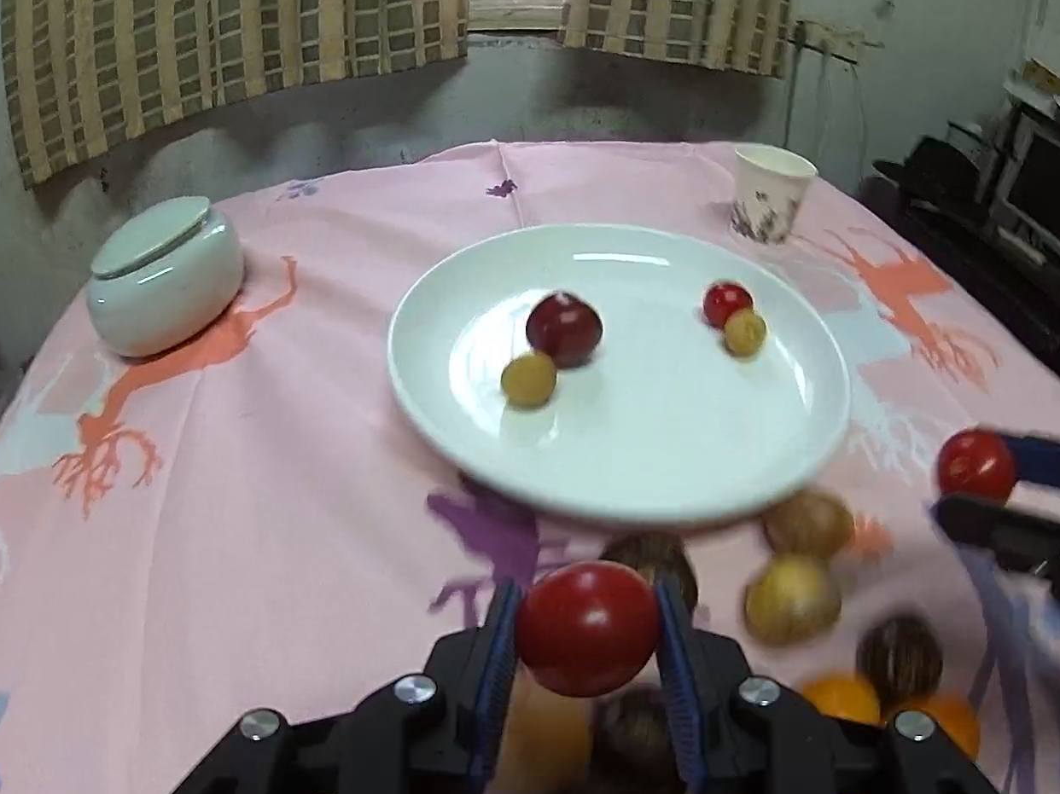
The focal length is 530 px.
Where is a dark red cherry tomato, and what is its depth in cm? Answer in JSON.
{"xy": [586, 630], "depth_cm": 9.9}
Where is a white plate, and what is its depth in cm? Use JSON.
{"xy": [667, 430], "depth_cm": 26.6}
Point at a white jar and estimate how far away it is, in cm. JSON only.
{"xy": [169, 269], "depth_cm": 25.7}
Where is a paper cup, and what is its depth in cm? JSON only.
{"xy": [771, 176], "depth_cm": 35.8}
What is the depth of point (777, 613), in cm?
18.8
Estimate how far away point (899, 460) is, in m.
0.27
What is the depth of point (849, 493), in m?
0.25
